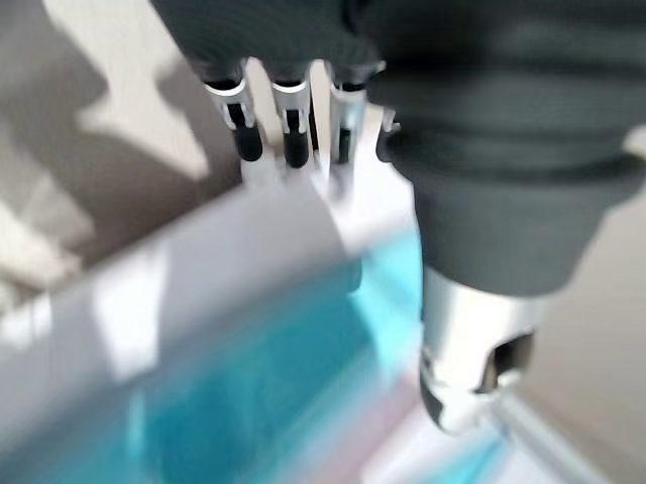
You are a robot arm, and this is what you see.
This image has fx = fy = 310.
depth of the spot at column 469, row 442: 274 millimeters
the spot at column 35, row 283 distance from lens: 585 millimeters
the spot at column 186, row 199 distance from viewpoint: 667 millimeters
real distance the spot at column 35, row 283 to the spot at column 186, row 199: 311 millimeters
